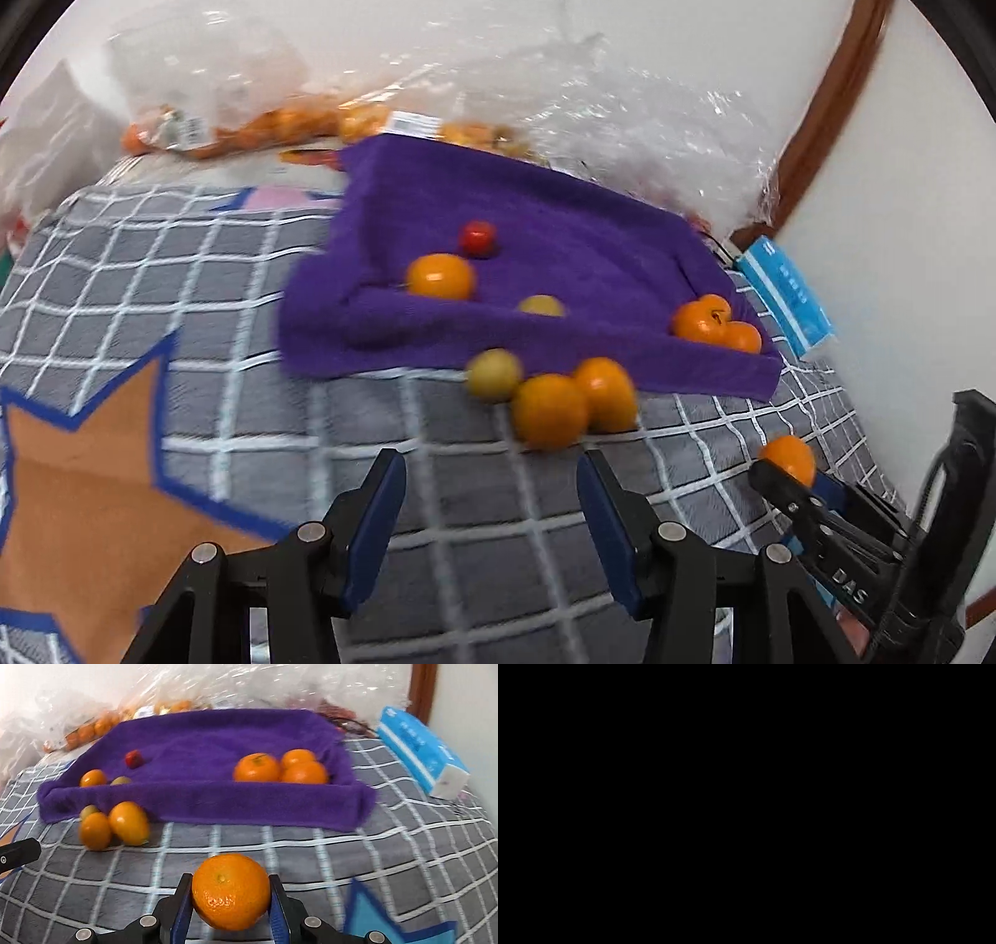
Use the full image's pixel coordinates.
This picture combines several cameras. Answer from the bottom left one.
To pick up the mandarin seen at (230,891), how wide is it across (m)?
Just about 0.038 m.
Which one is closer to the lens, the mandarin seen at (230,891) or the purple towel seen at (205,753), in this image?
The mandarin, by the look of it.
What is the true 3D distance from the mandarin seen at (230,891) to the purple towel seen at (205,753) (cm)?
Estimated: 21.9 cm.
